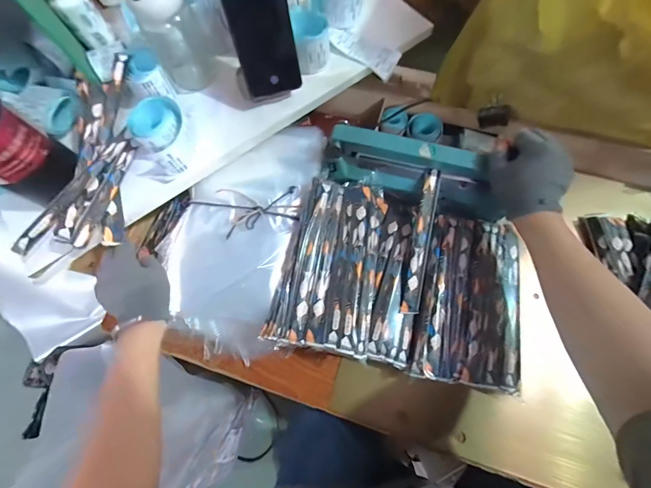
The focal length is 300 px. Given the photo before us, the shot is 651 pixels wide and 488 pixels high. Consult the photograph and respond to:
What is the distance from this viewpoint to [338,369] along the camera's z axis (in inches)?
17.41

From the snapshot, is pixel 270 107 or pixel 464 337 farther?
pixel 270 107

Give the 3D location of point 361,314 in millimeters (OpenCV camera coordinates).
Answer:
(47, 93, 390)

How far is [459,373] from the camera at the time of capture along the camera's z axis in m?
0.39

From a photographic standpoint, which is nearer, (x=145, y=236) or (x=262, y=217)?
(x=262, y=217)

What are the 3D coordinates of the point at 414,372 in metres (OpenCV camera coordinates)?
(0.120, 0.174, 0.402)

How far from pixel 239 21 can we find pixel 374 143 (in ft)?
0.75

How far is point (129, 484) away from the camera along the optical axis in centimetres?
26.5

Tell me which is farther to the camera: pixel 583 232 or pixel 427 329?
pixel 583 232

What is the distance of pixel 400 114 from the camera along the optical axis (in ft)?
1.66

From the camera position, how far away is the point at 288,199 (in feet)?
1.50

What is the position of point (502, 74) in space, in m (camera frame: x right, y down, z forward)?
(0.273, -0.262, 0.460)

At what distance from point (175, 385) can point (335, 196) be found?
51.1 cm

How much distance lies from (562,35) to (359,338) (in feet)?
1.47

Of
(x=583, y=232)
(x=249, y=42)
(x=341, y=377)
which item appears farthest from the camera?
(x=583, y=232)

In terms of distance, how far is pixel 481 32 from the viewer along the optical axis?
0.47 metres

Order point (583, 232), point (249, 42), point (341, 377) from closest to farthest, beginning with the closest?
point (249, 42)
point (341, 377)
point (583, 232)

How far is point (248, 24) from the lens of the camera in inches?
14.66

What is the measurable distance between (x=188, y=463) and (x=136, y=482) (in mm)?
432

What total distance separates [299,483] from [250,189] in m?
0.43

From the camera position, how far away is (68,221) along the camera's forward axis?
0.36 m

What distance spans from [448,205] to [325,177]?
0.20m

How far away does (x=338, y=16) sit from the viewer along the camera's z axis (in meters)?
0.46
